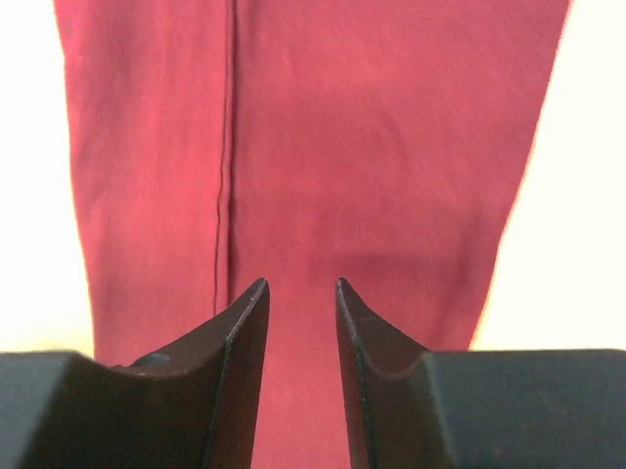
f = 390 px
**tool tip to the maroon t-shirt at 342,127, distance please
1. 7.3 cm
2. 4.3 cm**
1

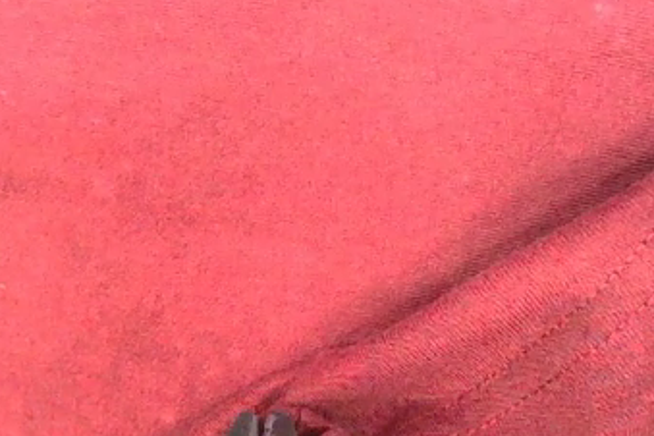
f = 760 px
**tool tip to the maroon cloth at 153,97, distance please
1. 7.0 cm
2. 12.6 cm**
1

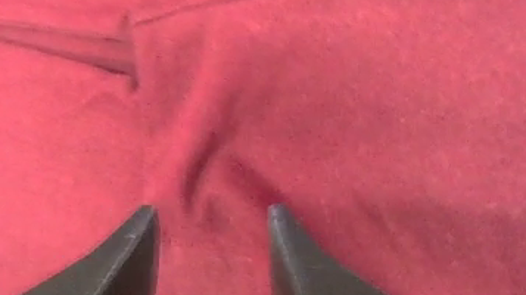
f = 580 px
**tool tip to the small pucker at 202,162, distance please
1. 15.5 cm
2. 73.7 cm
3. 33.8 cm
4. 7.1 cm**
4

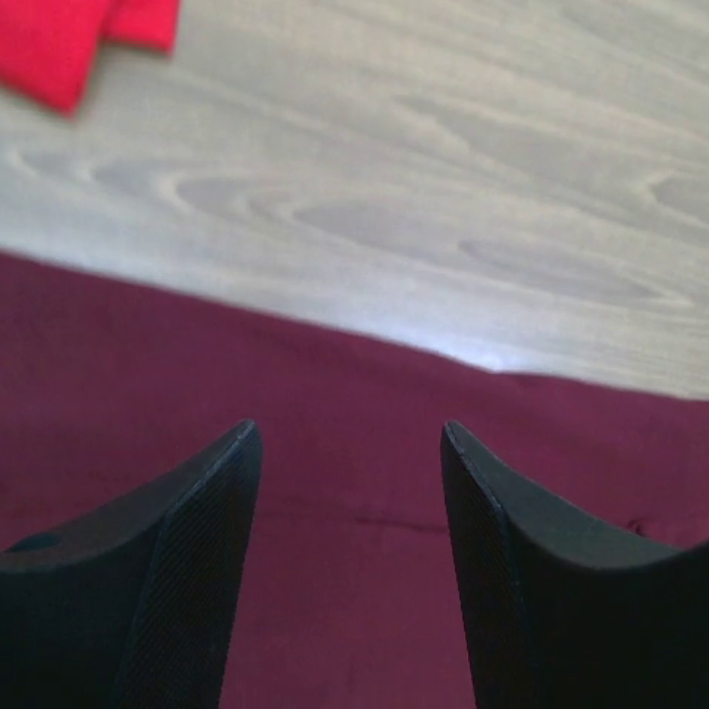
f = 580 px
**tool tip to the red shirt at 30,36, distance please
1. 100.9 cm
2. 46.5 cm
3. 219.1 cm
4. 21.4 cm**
4

